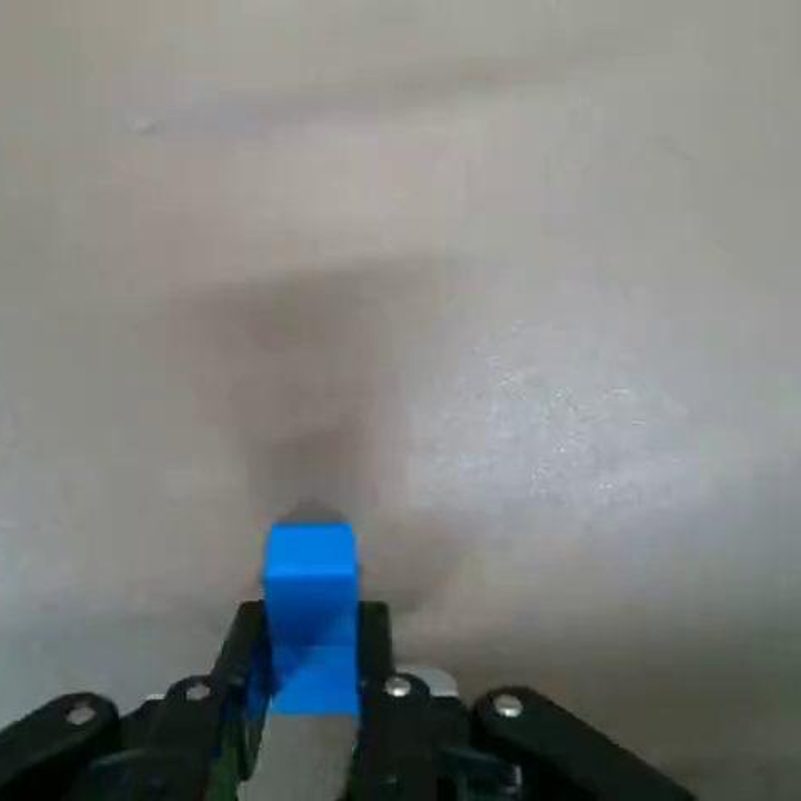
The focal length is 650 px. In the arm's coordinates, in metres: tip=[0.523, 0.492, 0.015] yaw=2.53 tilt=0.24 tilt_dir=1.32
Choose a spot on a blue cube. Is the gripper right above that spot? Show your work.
Blue cube: at (314, 609)
Going straight down, the gripper lands at: (318, 629)
Error right in the picture ≈ -0.001 m
Error up in the picture ≈ 0.015 m
Picture right, in the arm's axes = (cos(yaw), sin(yaw)) = (cos(2.53), sin(2.53)) = (-0.819, 0.574)
Picture up, in the arm's axes = (-sin(yaw), cos(yaw)) = (-0.574, -0.819)
Move = error right × picture right + error up × picture up = -0.001 × (-0.819, 0.574) + 0.015 × (-0.574, -0.819) = (-0.008, -0.013) m
Goal = tip + move = (0.523, 0.492) + (-0.008, -0.013) = (0.515, 0.479) m
Length of the move = √((-0.008)² + (-0.013)²) = 0.015 m
Lined up (within 0.02 m)? 0.015 < 0.02, so yes
